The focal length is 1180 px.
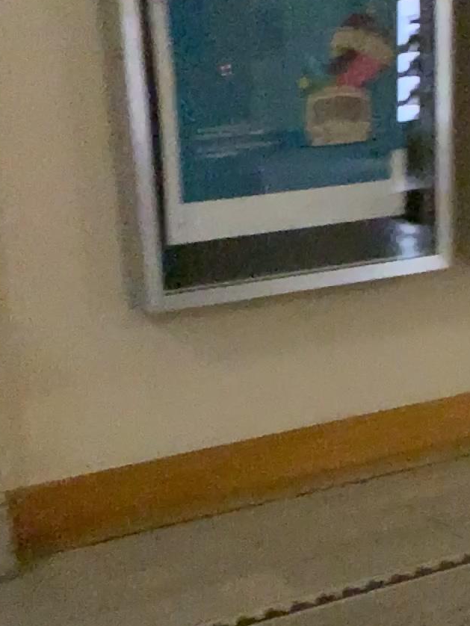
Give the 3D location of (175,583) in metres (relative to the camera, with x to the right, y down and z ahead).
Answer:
(-0.17, 0.78, 3.36)

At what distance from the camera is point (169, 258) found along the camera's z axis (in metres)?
3.63

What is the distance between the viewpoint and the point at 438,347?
420 centimetres

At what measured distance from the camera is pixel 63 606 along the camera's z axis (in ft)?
10.7

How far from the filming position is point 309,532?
144 inches

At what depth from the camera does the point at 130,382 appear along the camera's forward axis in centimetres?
371

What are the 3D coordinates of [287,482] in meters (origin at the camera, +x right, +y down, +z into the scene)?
(0.18, 0.57, 3.98)

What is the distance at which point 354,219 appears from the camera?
153 inches

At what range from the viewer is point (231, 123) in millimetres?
3632

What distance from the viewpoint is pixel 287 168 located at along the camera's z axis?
12.3ft

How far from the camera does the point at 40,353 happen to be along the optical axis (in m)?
3.56
